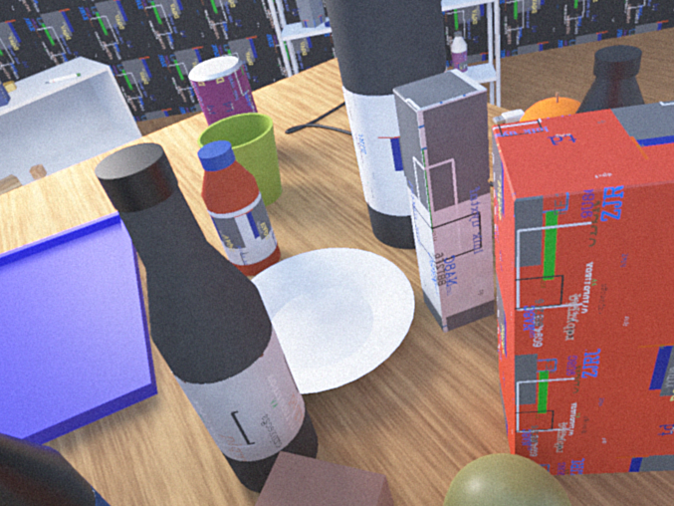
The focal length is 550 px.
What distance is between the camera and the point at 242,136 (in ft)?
2.108

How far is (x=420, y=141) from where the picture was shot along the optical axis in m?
0.325

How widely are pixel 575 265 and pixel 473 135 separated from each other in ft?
0.446

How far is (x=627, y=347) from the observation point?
249mm

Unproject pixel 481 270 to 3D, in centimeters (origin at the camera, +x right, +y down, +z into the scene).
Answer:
(10.7, 1.3, 40.0)

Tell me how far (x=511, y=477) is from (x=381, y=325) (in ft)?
0.619

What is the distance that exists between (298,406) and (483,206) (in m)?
0.178

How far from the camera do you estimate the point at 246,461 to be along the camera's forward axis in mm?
332

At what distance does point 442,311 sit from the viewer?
0.413 metres

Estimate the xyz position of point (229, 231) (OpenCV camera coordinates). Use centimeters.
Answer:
(-9.8, -2.0, 50.2)

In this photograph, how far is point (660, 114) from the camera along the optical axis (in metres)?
0.229

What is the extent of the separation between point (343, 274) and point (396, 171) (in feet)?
0.339

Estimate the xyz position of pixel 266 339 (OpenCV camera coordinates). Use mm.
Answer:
(-38, 46, 296)

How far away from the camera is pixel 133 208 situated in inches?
9.26

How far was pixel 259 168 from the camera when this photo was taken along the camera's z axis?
0.594 m

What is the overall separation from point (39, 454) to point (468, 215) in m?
0.274

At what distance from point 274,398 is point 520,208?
0.179 meters

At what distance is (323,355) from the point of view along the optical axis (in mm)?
432
